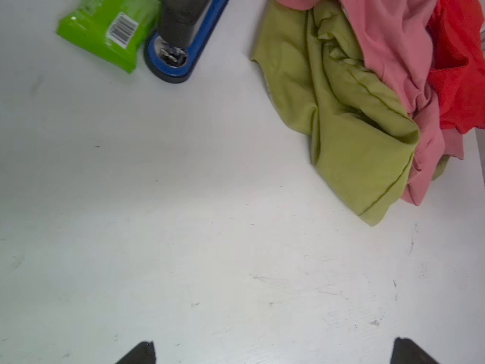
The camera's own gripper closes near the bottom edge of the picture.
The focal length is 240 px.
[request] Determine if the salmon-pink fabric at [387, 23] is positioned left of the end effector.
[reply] No
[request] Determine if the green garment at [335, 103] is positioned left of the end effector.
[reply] No
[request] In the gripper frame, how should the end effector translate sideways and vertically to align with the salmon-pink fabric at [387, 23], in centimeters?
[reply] Right: 11.7 centimetres / up: 13.9 centimetres
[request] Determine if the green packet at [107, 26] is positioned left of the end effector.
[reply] Yes
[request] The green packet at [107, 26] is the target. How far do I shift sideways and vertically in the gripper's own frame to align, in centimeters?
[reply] Left: 13.1 centimetres / up: 12.6 centimetres
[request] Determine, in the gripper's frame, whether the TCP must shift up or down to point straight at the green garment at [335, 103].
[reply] Up
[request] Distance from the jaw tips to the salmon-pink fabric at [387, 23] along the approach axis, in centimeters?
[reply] 23.8 centimetres
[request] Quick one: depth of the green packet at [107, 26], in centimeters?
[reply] 19.5 centimetres
